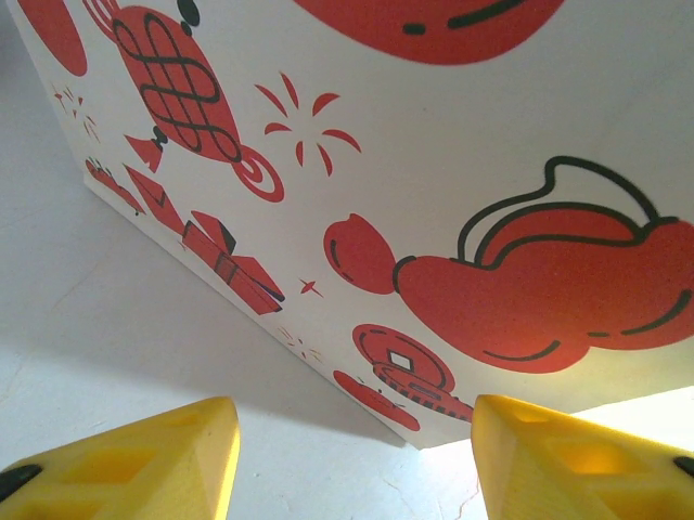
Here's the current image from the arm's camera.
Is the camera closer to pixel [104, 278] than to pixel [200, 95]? Nope.
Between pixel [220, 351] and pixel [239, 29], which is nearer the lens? Pixel [239, 29].
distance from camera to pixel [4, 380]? 16.6 cm.
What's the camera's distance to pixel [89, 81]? 12.0 cm.
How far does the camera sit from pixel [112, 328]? 18.4 cm.
